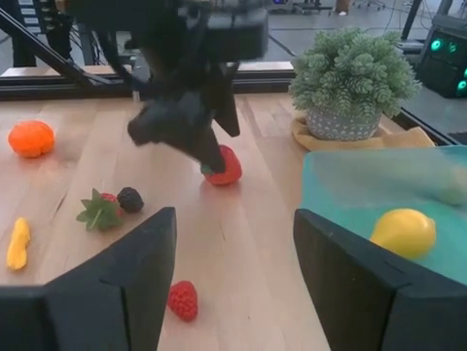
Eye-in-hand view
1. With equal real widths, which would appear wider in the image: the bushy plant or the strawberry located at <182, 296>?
The strawberry
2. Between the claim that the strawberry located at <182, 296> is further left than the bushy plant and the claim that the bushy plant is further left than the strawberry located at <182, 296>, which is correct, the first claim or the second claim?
The first claim
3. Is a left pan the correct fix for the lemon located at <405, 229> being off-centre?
No
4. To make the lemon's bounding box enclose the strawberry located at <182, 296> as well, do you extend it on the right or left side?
Left
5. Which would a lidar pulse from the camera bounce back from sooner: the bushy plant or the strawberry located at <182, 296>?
The strawberry
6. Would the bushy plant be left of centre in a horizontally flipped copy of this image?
Yes
